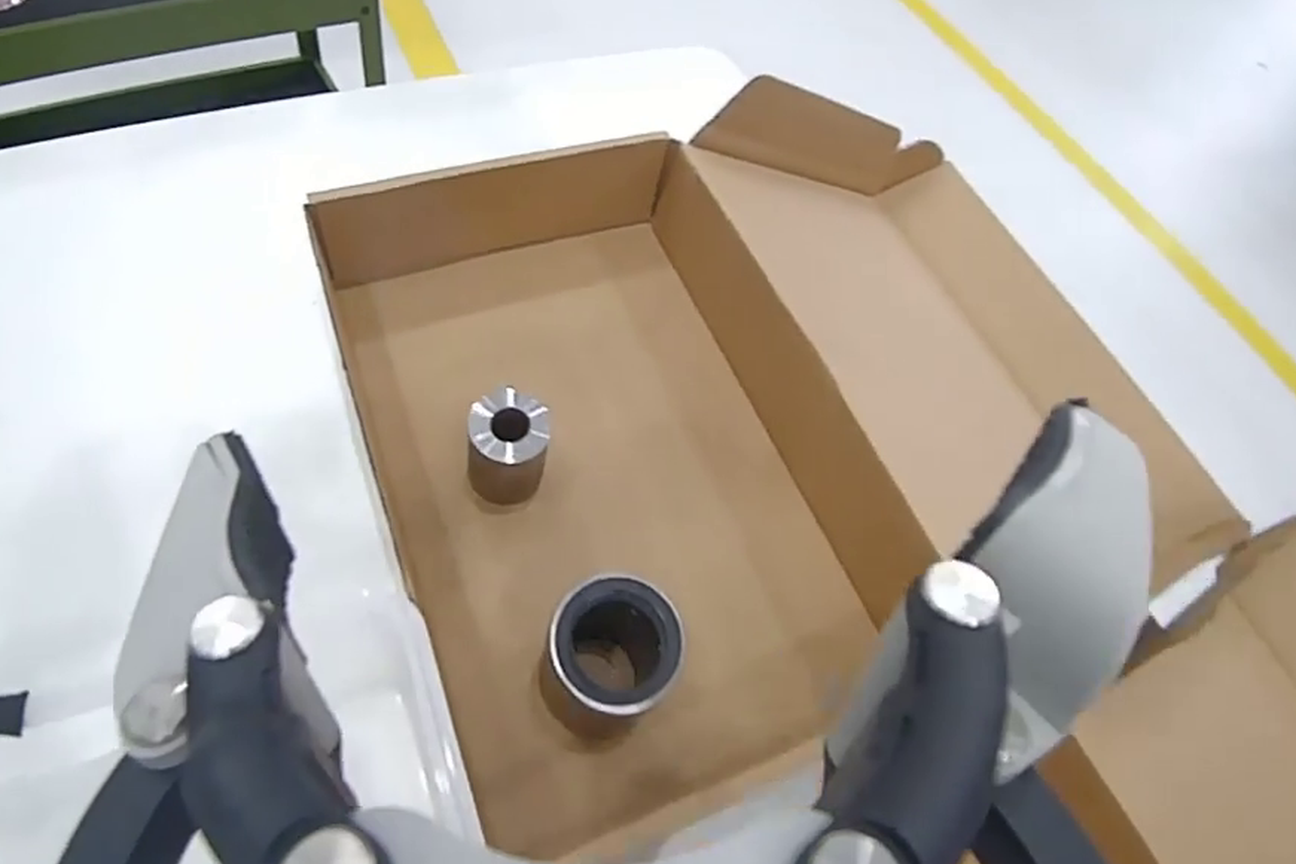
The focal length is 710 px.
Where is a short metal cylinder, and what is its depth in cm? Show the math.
Position in the image: (506, 427)
Endpoints: (508, 387), (508, 504)
Span in pixels = 504 - 387 = 117 px
Physical span ≈ 5.8 cm
Depth = focal length * physical span / span in pixels = 710 * 5.8 / 117 = 35.2 cm
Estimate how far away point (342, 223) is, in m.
0.370
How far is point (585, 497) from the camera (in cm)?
36.0
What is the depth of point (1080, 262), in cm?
139.2
